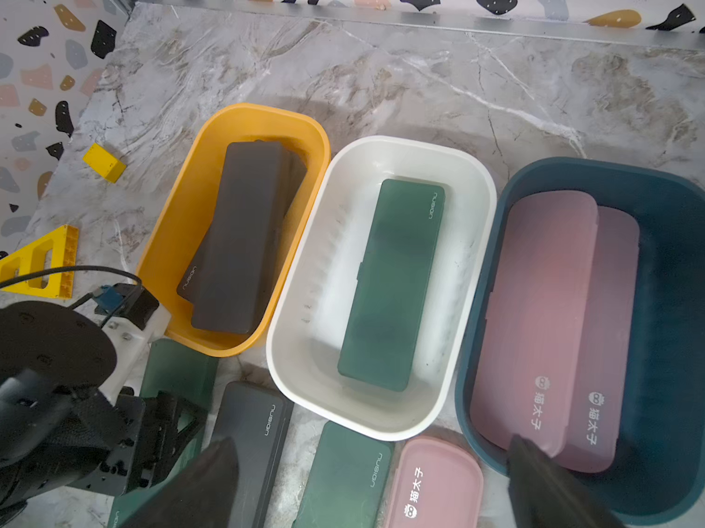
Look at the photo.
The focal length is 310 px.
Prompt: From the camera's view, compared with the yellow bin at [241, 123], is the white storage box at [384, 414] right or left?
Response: Right.

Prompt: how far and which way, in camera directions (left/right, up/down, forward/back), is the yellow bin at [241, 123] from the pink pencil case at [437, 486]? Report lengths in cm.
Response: Left 21.0 centimetres, up 33.9 centimetres, forward 9.3 centimetres.

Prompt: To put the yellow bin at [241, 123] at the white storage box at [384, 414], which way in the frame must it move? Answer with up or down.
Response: Down.

